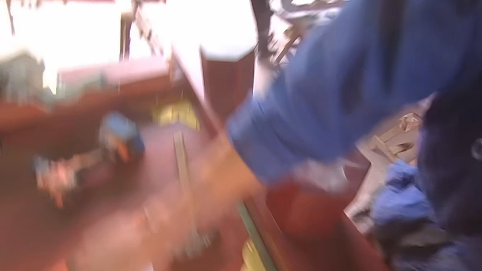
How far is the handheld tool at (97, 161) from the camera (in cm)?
57.3
